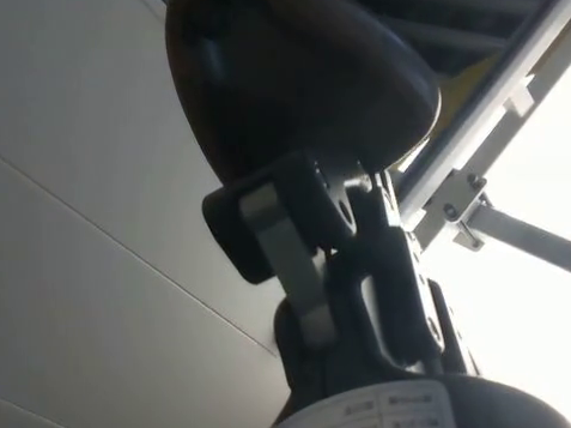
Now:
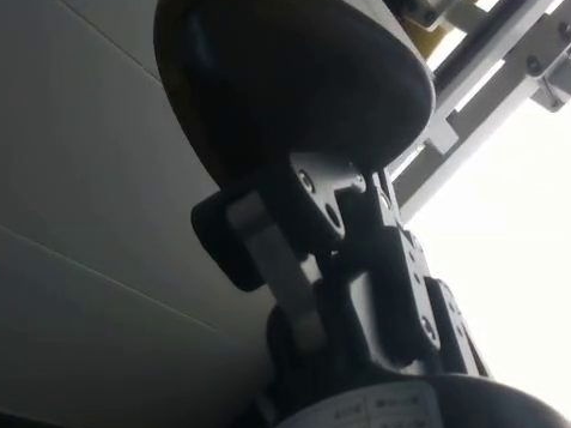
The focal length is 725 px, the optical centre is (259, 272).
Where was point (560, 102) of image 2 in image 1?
[481, 242]
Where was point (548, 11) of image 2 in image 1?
[457, 167]
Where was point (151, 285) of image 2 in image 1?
out of view
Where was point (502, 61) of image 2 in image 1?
[422, 211]
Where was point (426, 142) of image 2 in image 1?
hidden
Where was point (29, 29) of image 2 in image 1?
[3, 205]
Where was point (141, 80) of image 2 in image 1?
[105, 244]
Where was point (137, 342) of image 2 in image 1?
out of view
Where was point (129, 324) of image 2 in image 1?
out of view
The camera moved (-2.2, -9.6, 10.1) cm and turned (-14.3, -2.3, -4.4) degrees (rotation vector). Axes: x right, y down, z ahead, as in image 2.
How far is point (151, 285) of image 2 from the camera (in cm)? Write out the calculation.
Match in image 1: out of view, so can't triangulate
Depth by eye ≈ 163.3 cm
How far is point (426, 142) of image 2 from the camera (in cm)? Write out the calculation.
Match in image 1: hidden, so can't triangulate
Depth by eye ≈ 165.4 cm
